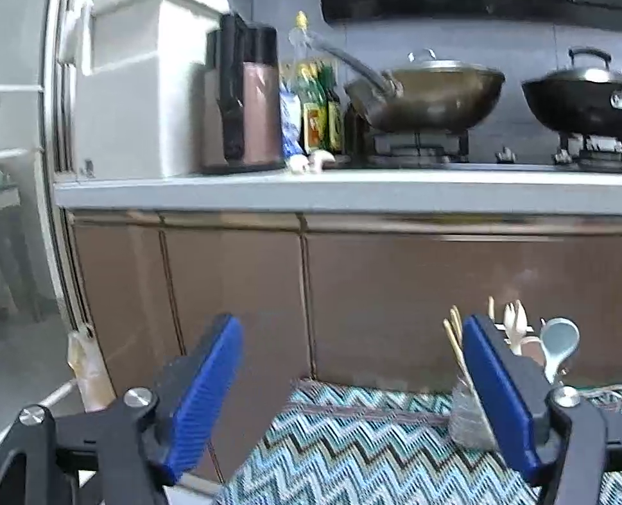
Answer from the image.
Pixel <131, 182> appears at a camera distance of 0.64 m.
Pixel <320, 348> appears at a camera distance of 0.62 m.
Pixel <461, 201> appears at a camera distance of 0.48 m.
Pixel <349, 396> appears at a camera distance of 0.60 m.
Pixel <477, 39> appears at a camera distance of 0.88 m.
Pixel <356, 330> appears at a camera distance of 0.59 m.
